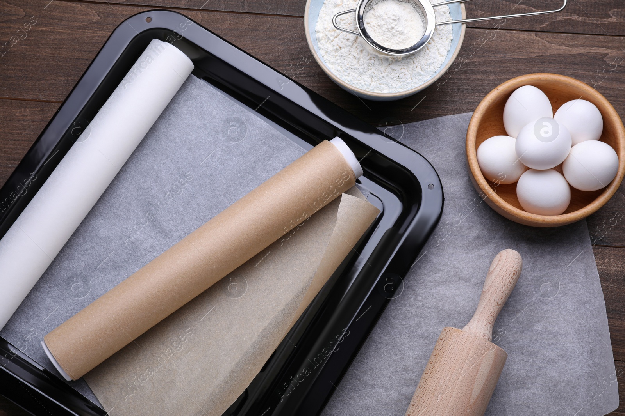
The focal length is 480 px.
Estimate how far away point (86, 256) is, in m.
0.45
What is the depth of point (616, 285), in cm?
49.5
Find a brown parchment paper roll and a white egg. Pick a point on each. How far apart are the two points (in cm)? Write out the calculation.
Brown parchment paper roll: pixel (201, 261), depth ≈ 42.2 cm
White egg: pixel (543, 143), depth ≈ 42.4 cm
Gap in the image plane ≈ 31.8 cm
Depth gap = 42.4 − 42.2 = 0.2 cm
Distance = √(gap in the image plane² + depth gap²) = √(31.8² + 0.2²) = 31.8 cm
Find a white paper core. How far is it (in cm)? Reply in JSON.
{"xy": [55, 362], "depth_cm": 41.9}
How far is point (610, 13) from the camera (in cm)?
52.0
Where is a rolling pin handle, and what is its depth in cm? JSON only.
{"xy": [495, 292], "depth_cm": 44.8}
